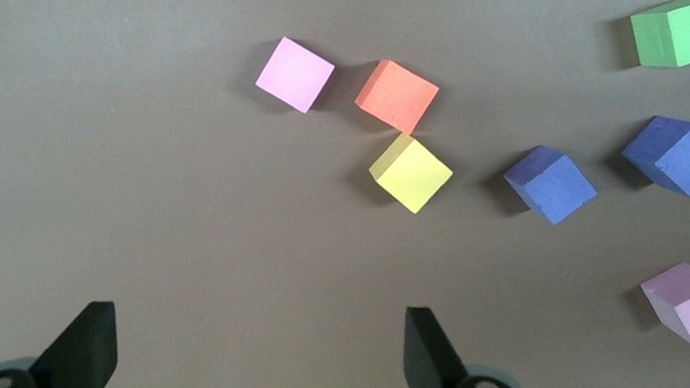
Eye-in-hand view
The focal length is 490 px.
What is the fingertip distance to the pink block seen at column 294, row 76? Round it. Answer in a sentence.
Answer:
The gap from the gripper tips to the pink block seen at column 294, row 76 is around 0.38 meters.
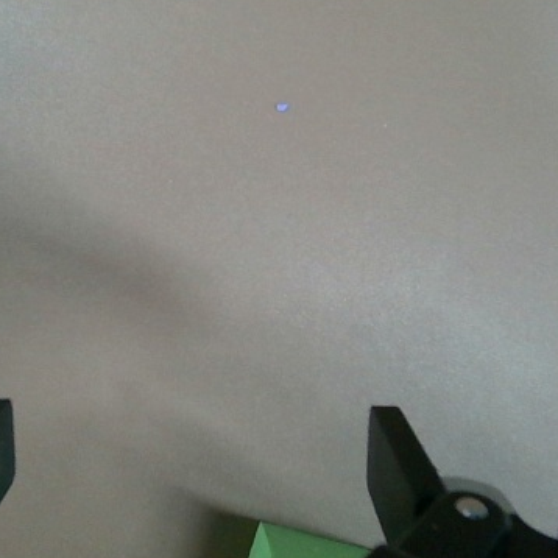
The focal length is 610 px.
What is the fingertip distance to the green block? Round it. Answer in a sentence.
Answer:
The gap from the gripper tips to the green block is around 0.11 meters.
